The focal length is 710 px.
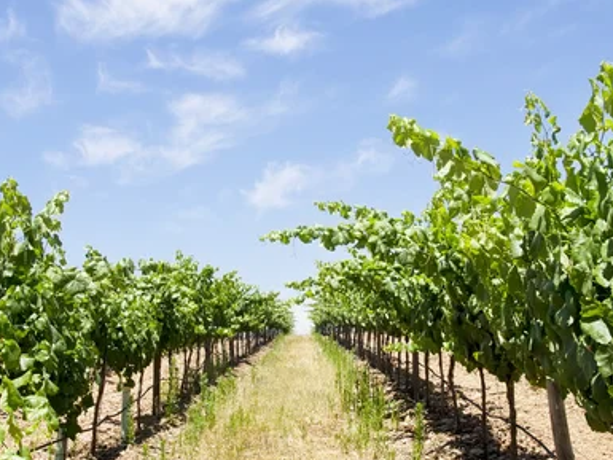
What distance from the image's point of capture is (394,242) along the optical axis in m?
7.03

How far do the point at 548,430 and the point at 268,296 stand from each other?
82.4ft

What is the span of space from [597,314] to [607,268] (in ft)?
0.75

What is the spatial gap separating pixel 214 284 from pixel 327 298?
35.3 ft

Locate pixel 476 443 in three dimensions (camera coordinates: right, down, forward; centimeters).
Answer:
(228, 286, 949)

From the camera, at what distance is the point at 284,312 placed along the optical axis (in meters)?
50.0

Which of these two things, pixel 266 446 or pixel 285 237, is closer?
pixel 285 237

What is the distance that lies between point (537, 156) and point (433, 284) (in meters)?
3.82

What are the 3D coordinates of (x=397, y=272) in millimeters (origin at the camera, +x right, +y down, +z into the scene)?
(1169, 553, 9079)

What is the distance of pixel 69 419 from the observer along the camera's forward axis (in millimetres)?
6582

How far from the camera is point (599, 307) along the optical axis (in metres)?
3.19

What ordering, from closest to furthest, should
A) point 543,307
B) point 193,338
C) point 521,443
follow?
1. point 543,307
2. point 521,443
3. point 193,338

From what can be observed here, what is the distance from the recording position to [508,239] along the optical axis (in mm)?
3941

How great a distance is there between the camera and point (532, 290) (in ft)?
11.6

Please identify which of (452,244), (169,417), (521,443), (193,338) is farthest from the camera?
(193,338)

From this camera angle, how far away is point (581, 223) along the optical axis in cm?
357

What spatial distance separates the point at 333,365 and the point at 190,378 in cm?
477

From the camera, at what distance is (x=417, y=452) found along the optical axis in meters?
7.78

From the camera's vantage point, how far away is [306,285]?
16.0 m

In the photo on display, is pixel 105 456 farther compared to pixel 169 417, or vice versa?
pixel 169 417

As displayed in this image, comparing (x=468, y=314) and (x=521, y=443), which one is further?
(x=521, y=443)

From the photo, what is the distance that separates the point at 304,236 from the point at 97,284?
7.50 ft

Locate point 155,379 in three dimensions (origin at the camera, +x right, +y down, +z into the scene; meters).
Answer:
(-2.82, 2.79, 13.29)
